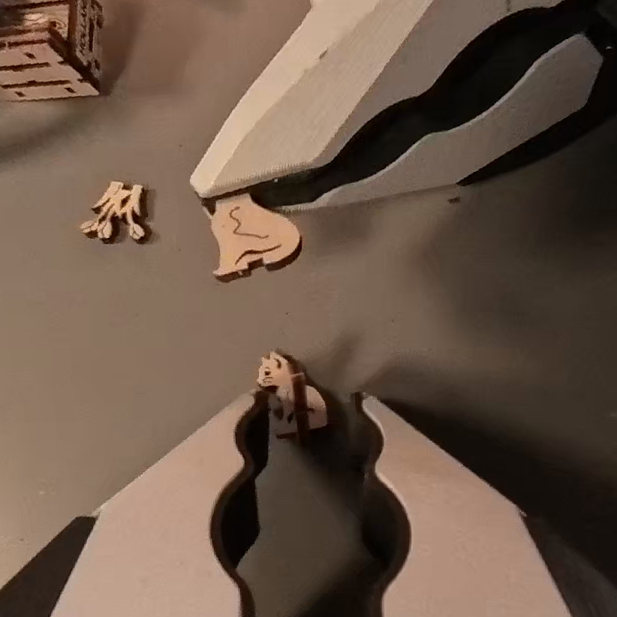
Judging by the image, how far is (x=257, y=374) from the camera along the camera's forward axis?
161mm

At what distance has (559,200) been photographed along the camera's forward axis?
179 millimetres

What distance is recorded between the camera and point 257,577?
5.23 inches

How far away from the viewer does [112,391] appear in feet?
0.537

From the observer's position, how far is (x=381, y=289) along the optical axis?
171mm

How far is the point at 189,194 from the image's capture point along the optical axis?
0.195 metres

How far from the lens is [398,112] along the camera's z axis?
0.149 m
